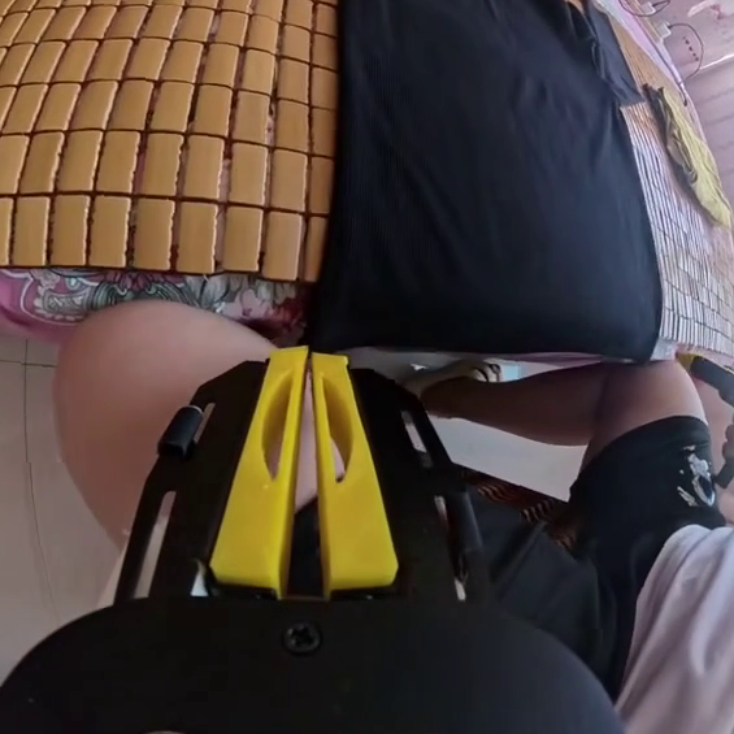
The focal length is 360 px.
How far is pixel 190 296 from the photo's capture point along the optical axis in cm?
21.0

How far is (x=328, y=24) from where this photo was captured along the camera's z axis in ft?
0.724

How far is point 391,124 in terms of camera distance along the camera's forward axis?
239 millimetres

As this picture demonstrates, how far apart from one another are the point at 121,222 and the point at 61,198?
4.3 centimetres

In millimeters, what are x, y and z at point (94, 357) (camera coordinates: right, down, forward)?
(-155, -4, 170)

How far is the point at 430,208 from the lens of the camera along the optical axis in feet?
0.830

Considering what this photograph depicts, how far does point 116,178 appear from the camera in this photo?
0.528ft

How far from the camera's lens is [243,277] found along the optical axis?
0.213 m

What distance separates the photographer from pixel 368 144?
0.229m

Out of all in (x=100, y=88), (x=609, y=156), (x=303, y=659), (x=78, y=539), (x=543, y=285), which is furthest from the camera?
(x=78, y=539)

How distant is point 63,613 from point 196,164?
1121mm

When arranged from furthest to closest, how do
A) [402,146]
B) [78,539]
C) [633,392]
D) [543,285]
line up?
1. [78,539]
2. [633,392]
3. [543,285]
4. [402,146]

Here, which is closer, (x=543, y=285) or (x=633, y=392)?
(x=543, y=285)

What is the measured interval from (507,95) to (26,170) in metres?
0.421

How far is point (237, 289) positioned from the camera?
0.218 meters

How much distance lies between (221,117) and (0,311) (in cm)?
20.5

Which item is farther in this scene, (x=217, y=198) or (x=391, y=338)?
(x=391, y=338)

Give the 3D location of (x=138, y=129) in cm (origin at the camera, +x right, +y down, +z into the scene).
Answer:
(-13.5, -14.5, 16.3)

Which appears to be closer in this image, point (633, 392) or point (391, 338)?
point (391, 338)

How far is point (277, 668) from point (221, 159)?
0.235 m

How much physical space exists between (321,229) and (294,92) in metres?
0.108

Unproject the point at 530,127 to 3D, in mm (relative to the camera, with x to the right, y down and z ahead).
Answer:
(179, -243, 313)

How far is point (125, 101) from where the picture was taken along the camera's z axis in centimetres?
15.8
